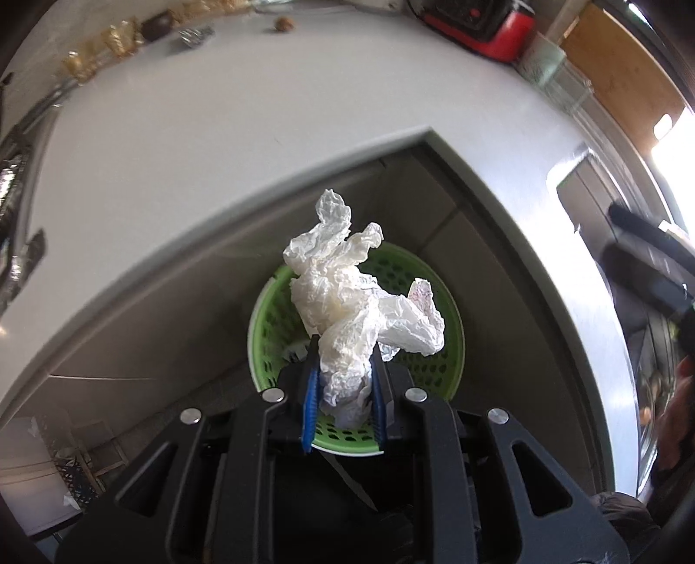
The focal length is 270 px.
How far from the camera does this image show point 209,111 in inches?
7.44

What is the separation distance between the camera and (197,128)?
0.181 m

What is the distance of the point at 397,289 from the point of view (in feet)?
1.341

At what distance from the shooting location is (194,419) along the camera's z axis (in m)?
0.063

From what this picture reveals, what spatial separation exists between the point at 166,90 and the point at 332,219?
28.8cm

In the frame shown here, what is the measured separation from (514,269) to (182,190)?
301 mm

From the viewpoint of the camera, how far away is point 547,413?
9.93 inches

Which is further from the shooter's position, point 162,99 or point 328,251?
point 162,99

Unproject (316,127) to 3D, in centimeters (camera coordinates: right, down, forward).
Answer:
(-2.2, -12.8, 19.4)

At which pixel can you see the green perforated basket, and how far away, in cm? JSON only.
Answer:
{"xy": [439, 372], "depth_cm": 34.1}

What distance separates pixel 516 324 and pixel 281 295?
0.953 feet

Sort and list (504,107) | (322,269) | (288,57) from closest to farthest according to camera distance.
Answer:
(322,269) < (288,57) < (504,107)

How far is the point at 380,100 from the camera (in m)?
0.221

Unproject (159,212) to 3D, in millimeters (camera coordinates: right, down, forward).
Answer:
(-130, -49, 152)

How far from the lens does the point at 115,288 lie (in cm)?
13.7

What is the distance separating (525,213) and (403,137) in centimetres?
13.4

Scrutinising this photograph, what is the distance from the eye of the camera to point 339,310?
106mm

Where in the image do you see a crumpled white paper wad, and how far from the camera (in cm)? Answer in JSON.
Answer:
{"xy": [360, 299], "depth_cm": 10.5}
